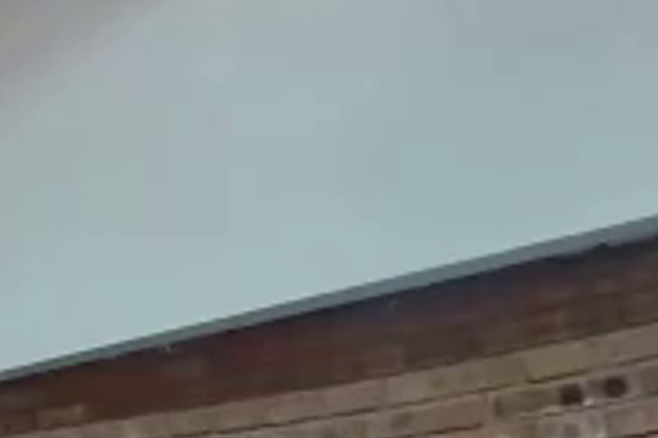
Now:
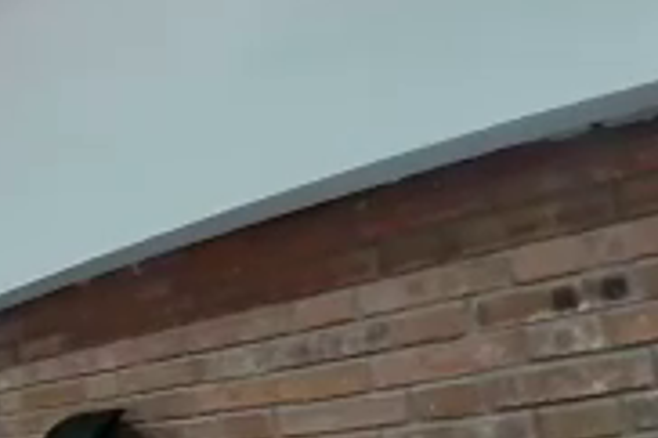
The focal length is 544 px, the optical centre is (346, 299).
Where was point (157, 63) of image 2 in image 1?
[204, 161]
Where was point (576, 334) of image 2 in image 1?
[581, 427]
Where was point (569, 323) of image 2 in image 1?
[575, 417]
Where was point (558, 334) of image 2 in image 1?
[565, 427]
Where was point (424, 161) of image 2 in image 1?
[453, 272]
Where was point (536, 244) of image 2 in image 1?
[547, 346]
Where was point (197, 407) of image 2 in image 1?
out of view
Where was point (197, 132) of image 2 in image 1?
[243, 230]
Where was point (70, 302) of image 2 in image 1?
[96, 374]
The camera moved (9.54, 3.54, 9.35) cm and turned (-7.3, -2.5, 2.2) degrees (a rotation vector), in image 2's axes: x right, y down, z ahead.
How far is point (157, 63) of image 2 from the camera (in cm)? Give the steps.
Same point in image 1: (204, 161)
Lens distortion: too large to triangulate
Estimated depth: about 91.2 cm
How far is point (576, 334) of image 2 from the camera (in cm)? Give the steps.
Same point in image 1: (581, 427)
Lens distortion: too large to triangulate
Estimated depth: about 74.1 cm
